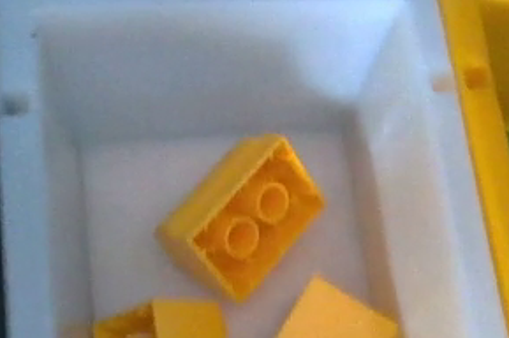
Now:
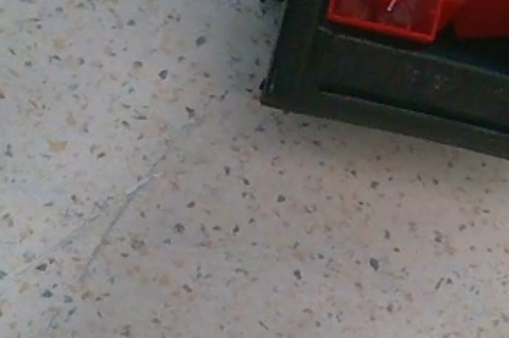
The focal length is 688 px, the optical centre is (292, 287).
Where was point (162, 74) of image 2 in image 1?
out of view
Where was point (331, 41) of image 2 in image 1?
out of view
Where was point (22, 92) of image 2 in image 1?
out of view
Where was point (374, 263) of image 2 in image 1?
out of view
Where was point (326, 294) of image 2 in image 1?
out of view
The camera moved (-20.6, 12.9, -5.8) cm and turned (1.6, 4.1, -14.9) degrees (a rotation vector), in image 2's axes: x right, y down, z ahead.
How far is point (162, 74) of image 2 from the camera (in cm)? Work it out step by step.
Same point in image 1: out of view, so can't triangulate
Estimated depth ~ 22.8 cm
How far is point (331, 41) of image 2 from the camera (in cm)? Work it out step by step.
Same point in image 1: out of view, so can't triangulate
Estimated depth ~ 19.6 cm
